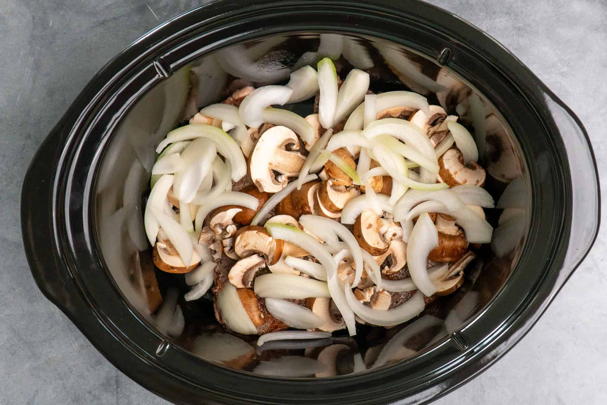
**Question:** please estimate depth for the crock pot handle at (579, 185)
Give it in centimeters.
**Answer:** 35.5

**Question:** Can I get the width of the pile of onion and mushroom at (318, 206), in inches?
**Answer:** 9.5

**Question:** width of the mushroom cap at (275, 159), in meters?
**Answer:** 0.047

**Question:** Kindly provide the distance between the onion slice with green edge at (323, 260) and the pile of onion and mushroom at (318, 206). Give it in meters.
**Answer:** 0.038

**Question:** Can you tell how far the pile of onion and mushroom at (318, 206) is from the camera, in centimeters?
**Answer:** 41.2

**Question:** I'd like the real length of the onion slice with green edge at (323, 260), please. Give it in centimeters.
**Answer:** 9.3

